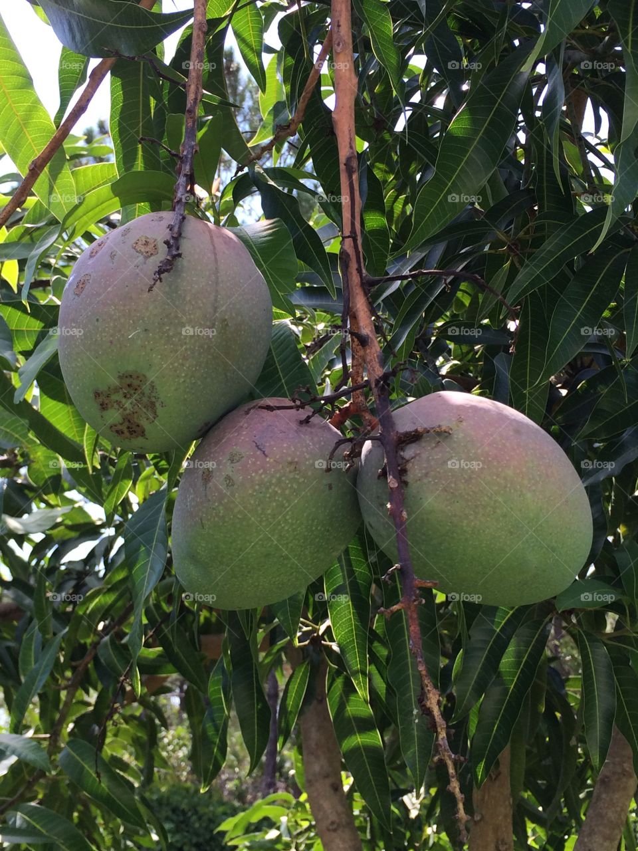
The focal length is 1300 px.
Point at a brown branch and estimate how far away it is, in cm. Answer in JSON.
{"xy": [441, 274], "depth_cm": 60.2}
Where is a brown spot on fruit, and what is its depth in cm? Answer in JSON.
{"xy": [130, 404], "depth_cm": 60.2}
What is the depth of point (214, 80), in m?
0.84
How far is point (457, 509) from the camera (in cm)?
56.5
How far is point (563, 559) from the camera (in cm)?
58.7
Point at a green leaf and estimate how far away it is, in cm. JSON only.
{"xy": [411, 678], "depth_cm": 79.1}
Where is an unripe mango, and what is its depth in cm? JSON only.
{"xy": [163, 332], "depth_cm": 58.8}
